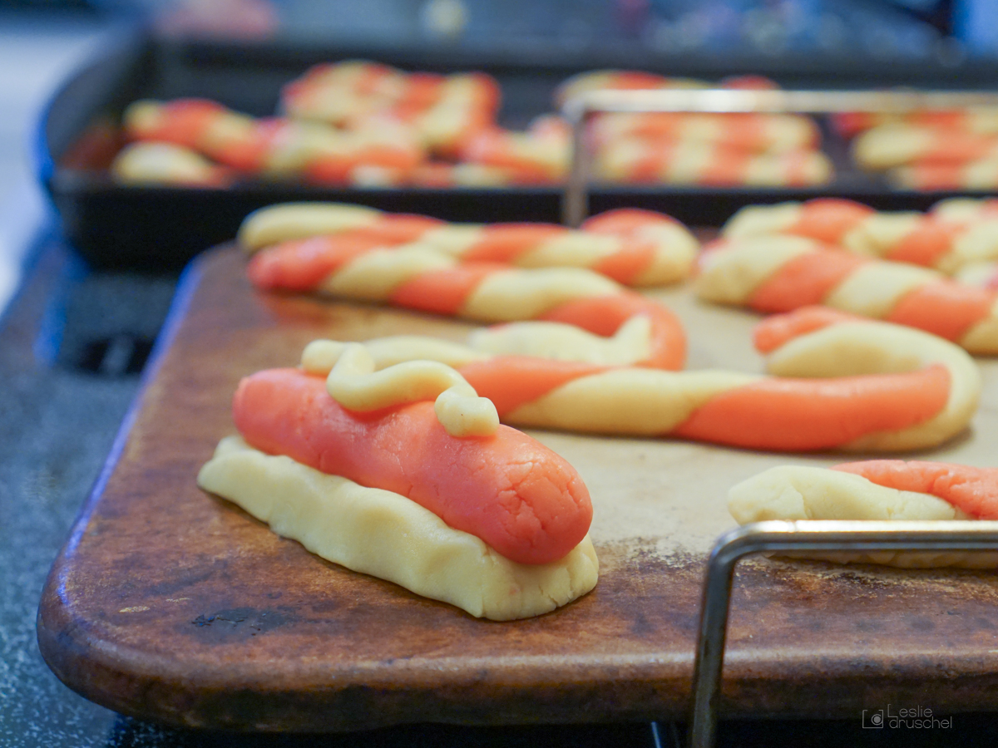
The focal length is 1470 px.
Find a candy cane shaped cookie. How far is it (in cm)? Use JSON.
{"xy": [717, 403], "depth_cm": 24.8}
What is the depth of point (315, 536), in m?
0.220
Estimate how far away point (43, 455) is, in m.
0.285
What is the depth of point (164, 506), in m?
0.231
